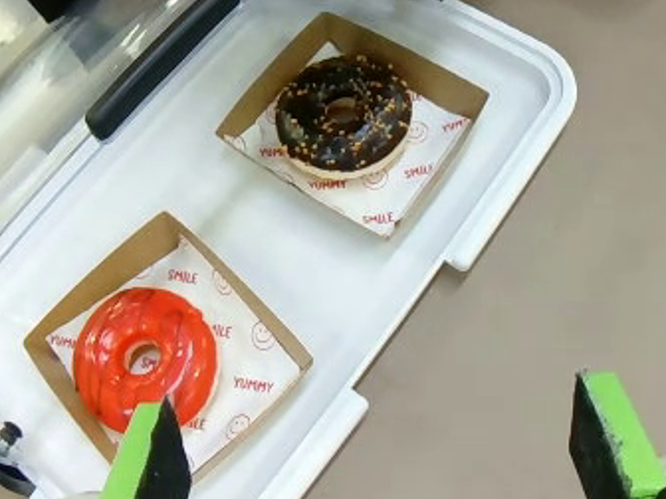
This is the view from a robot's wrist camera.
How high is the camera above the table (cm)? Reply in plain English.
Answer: The camera is 44.4 cm above the table.
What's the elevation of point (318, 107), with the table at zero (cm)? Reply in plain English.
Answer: Measured up from the table, point (318, 107) is at 3.4 cm.
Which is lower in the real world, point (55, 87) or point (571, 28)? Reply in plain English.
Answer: Of point (55, 87) and point (571, 28), point (571, 28) is lower.
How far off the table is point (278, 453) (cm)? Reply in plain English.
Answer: Measured up from the table, point (278, 453) is at 1.6 cm.
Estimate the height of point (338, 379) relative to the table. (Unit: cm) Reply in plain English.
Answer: Measured up from the table, point (338, 379) is at 1.7 cm.
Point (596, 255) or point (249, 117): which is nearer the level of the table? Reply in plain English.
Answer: The one that's lower is point (596, 255).
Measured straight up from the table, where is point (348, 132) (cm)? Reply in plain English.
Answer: Relative to the table, the height of point (348, 132) is 3.4 cm.
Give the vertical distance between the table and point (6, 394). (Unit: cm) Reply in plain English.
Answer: Relative to the table, the height of point (6, 394) is 1.9 cm.
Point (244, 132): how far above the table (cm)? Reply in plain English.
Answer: Measured up from the table, point (244, 132) is at 2.1 cm.
